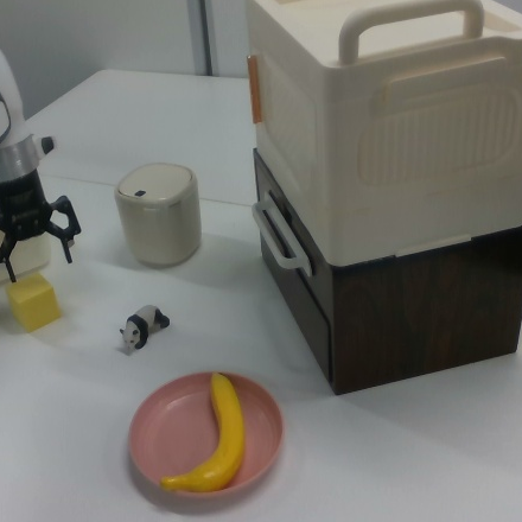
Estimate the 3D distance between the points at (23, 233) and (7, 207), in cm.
6.0
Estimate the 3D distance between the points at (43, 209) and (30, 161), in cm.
8.6
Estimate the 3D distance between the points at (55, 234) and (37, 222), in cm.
3.5
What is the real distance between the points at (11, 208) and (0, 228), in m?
0.048
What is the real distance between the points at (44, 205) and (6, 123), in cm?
16.4
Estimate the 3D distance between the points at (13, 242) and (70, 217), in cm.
9.2
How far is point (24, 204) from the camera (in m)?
1.034
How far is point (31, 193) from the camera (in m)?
1.036
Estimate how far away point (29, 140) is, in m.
1.016
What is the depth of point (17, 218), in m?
1.066
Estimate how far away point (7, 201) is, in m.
1.027
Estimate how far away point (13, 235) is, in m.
1.067
